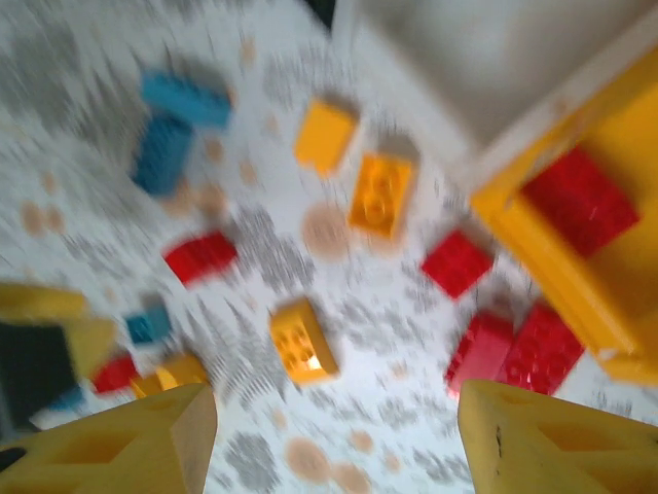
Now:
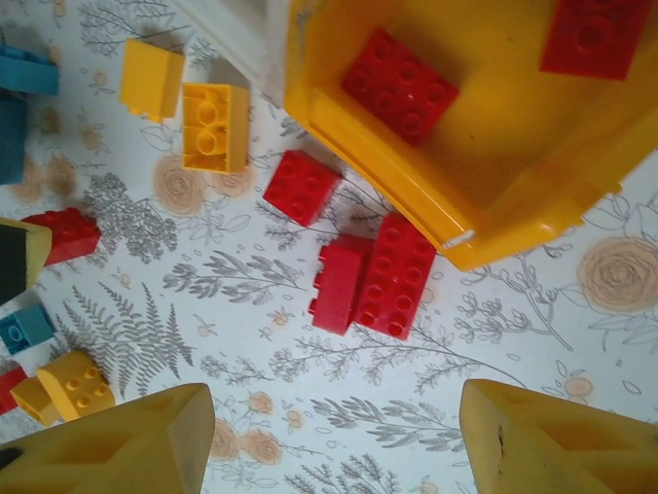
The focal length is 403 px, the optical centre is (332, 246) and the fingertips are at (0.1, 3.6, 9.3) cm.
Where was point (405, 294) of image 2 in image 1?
[543, 384]
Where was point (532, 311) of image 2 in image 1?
out of view
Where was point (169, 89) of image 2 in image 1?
[341, 150]
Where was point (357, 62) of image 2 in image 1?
[546, 175]
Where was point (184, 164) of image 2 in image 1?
[348, 221]
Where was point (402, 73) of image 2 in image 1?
[588, 192]
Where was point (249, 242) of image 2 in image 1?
[385, 297]
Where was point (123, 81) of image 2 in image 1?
[299, 136]
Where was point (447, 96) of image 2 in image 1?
[628, 220]
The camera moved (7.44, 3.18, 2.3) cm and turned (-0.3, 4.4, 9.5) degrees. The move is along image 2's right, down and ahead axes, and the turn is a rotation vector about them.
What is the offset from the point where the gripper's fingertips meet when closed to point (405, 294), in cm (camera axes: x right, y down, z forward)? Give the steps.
In image 1: (543, 384)
Lens distortion: small
Corrected for the turn = (543, 384) rotated by (0.3, -4.4, -9.5) degrees = (523, 344)
Disparity in x = 523 − 405 = 118 px
Pixels from centre = 523 − 332 = 191 px
Depth = (focal length × move right − pixels from centre × move ahead) / disparity = (403 × 7.44 − 191 × 2.3) / 118 = (2998.32 − 439.3) / 118 = 2559.02 / 118 = 21.7 cm
Right of the camera = (x − centre x) × depth / focal length = (405 − 332) × 21.7 / 403 = 3.9 cm
Down from the camera = (y − centre y) × depth / focal length = (294 − 246) × 21.7 / 403 = 2.6 cm
Offset = (right, down, depth) − fingertips = (3.9, 2.6, 21.7) − (0.1, 3.6, 9.3) = (3.8, -1.0, 12.4) cm
If I closed now, would that point be between the fingertips? no
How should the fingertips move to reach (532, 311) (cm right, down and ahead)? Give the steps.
In image 1: out of view, so can't triangulate
Estimated depth ≈ 21.4 cm
Right of the camera = (x − centre x) × depth / focal length = (532 − 332) × 21.4 / 403 = 10.6 cm
Down from the camera = (y − centre y) × depth / focal length = (311 − 246) × 21.4 / 403 = 3.5 cm
Offset = (right, down, depth) − fingertips = (10.6, 3.5, 21.4) − (0.1, 3.6, 9.3) = (10.5, -0.1, 12.1) cm
If I closed now, would that point be between the fingertips? no
